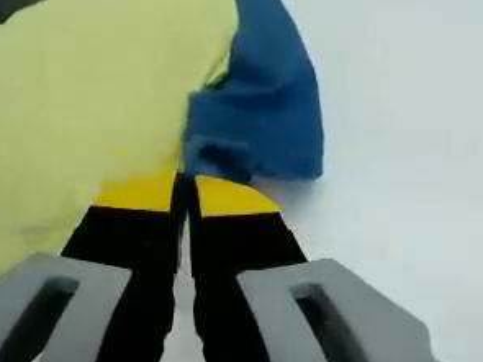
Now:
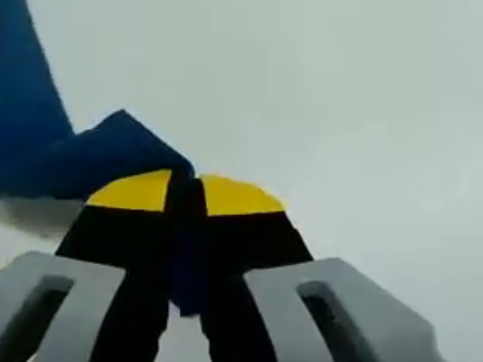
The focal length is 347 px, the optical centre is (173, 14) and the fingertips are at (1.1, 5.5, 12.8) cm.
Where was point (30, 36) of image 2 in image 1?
[277, 5]
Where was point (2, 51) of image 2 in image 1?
[250, 12]
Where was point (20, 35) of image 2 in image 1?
[266, 2]
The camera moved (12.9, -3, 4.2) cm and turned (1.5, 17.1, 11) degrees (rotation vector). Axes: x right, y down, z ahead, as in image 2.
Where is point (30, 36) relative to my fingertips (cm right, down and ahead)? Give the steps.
Match in image 1: (277, 5)
Lens distortion: too large to triangulate
Depth ≈ 29.0 cm
Right of the camera ≈ -12.7 cm
Down from the camera ≈ 2.0 cm
From the fingertips = (right, down, depth) - fingertips = (-12.7, 2.0, 29.0) - (1.1, 5.5, 12.8) = (-13.8, -3.5, 16.2) cm
Between the fingers? no
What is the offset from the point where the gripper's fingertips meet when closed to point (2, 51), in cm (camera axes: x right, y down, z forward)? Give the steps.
Match in image 1: (250, 12)
Lens distortion: too large to triangulate
Depth ≈ 28.5 cm
Right of the camera ≈ -15.4 cm
Down from the camera ≈ 3.3 cm
From the fingertips = (right, down, depth) - fingertips = (-15.4, 3.3, 28.5) - (1.1, 5.5, 12.8) = (-16.5, -2.2, 15.7) cm
Between the fingers? no
